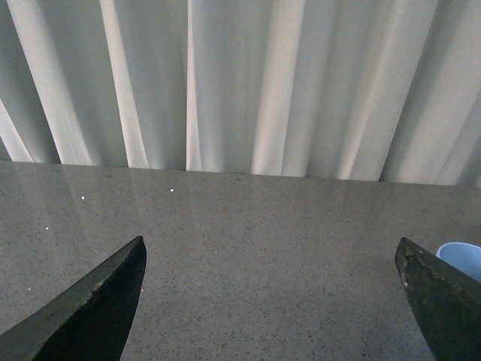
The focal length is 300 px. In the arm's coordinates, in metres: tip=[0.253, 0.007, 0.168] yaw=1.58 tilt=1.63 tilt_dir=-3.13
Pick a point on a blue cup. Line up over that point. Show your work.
Blue cup: at (463, 256)
Where the gripper would land: below the picture
Error right in the picture ≈ 0.263 m
Error up in the picture ≈ 0.197 m
Picture right, in the arm's axes = (cos(yaw), sin(yaw)) = (cos(1.58), sin(1.58)) = (-0.009, 1.000)
Picture up, in the arm's axes = (-sin(yaw), cos(yaw)) = (-1.000, -0.009)
Move = error right × picture right + error up × picture up = 0.263 × (-0.009, 1.000) + 0.197 × (-1.000, -0.009) = (-0.199, 0.261) m
Goal = tip + move = (0.253, 0.007) + (-0.199, 0.261) = (0.054, 0.268) m
Distance to move = √((-0.199)² + 0.261²) = 0.328 m
Lined up before the move (within 0.02 m)? 0.328 ≥ 0.02, so no
